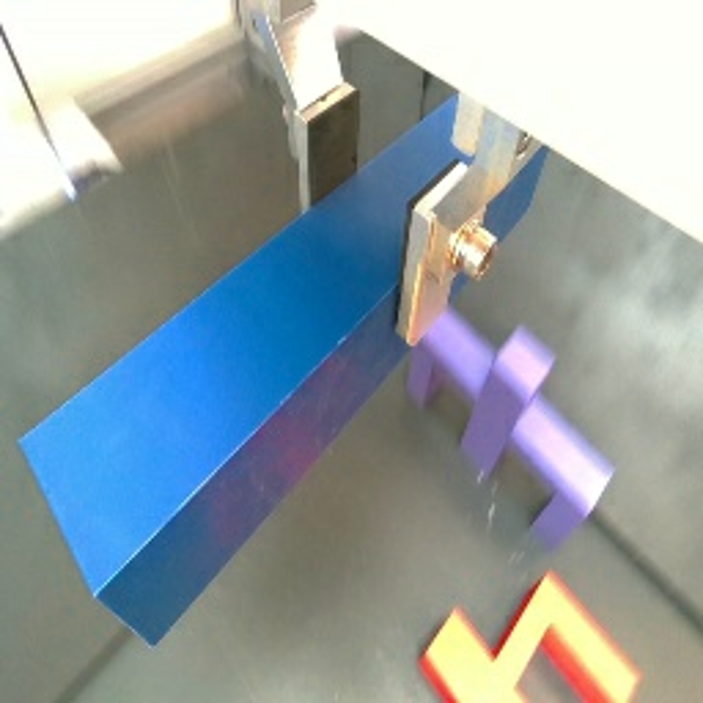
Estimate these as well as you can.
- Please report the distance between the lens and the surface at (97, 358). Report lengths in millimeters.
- 280 millimeters.
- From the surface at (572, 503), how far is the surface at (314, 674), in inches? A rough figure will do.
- 8 inches.
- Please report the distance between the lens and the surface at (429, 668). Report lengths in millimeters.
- 283 millimeters.
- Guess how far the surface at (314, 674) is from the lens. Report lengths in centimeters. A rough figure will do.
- 30 centimeters.
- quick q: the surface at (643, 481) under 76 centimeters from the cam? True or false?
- True.
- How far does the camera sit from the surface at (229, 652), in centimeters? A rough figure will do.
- 30 centimeters.
